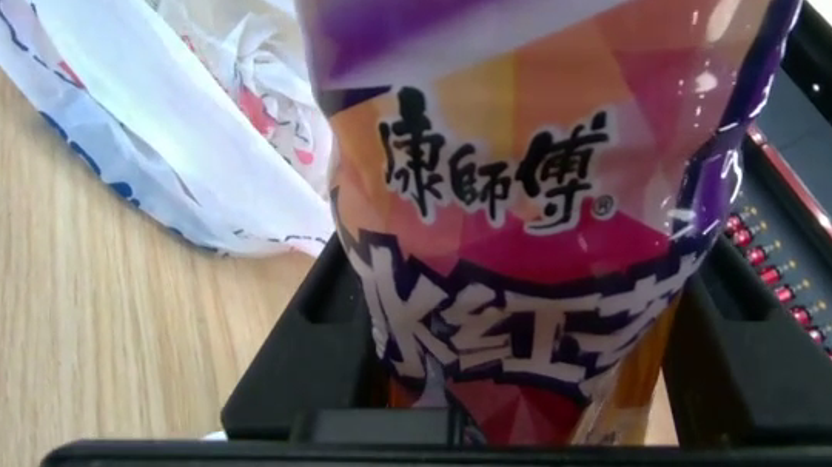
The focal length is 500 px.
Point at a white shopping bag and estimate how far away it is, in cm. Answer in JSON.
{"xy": [119, 83], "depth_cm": 20.6}
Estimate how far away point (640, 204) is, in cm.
6.2
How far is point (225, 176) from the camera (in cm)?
23.3
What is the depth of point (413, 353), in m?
0.075
